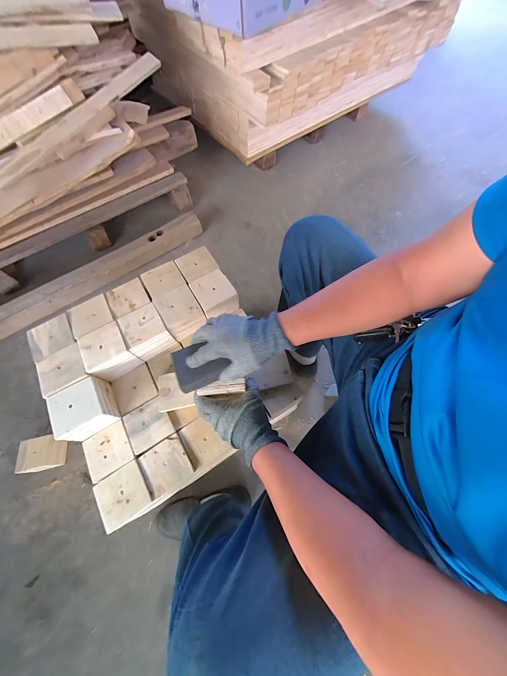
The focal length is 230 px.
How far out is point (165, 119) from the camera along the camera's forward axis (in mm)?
932

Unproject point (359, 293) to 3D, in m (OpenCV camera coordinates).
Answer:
(0.154, -0.065, 0.336)

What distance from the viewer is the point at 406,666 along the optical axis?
0.156 meters

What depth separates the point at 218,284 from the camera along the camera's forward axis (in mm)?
563

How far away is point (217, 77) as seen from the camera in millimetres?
886

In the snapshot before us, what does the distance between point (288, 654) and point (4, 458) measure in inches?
41.27

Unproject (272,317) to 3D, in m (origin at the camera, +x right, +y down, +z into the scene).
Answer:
(0.031, -0.033, 0.375)

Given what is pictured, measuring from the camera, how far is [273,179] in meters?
1.247

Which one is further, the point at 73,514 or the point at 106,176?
the point at 106,176

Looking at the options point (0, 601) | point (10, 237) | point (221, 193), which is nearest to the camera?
point (0, 601)

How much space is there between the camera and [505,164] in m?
1.252

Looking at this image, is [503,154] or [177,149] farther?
[503,154]

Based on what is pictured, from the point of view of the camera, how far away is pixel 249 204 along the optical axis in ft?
3.836

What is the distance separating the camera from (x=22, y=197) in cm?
75.1

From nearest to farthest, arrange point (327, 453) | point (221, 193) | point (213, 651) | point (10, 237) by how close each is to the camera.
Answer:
point (213, 651) → point (327, 453) → point (10, 237) → point (221, 193)

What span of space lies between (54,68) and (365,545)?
4.395 feet

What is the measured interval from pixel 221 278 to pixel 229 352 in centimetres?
26.9

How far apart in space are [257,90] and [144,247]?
70.1 centimetres

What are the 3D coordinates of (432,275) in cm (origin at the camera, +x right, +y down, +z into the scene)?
(22.5, -7.9, 28.9)

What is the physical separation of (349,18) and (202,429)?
4.947 feet

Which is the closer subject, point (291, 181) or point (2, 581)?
point (2, 581)

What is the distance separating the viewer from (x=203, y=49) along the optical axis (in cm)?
80.2

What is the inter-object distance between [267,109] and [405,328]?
0.968 meters
